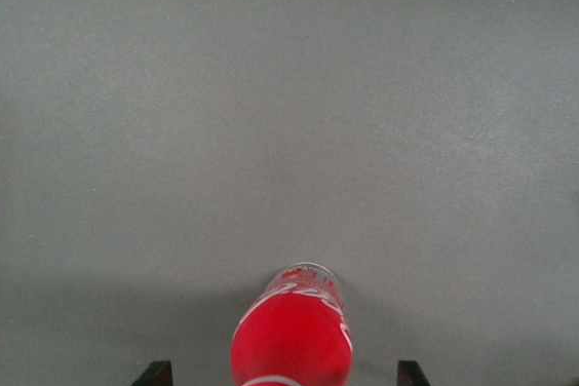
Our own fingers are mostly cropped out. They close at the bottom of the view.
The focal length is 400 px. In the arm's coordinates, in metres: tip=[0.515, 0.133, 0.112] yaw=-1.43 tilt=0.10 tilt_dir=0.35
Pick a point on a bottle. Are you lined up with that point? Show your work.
Bottle: pixel (291, 350)
Where the gripper would land: (280, 369)
Gap right in the picture ≈ 0.004 m
Gap up in the picture ≈ 0.009 m
Picture right, in the arm's axes = (cos(yaw), sin(yaw)) = (cos(-1.43), sin(-1.43)) = (0.140, -0.990)
Picture up, in the arm's axes = (-sin(yaw), cos(yaw)) = (0.990, 0.140)
Move = gap right × picture right + gap up × picture up = 0.004 × (0.140, -0.990) + 0.009 × (0.990, 0.140) = (0.009, -0.003) m
Goal = tip + move = (0.515, 0.133) + (0.009, -0.003) = (0.524, 0.130) m
Distance to move = √(0.009² + (-0.003)²) = 0.009 m
Lined up (within 0.02 m)? 0.009 < 0.02, so yes
